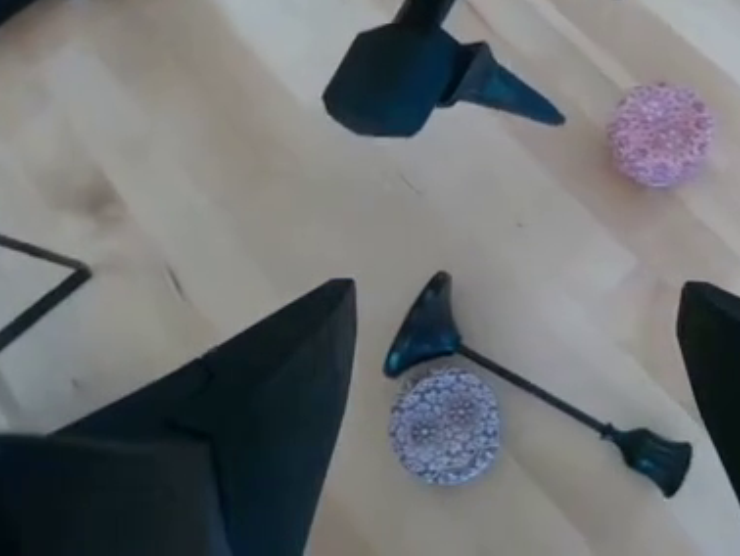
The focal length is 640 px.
fingertip distance (the black holder at [515, 384]) - 0.29 metres
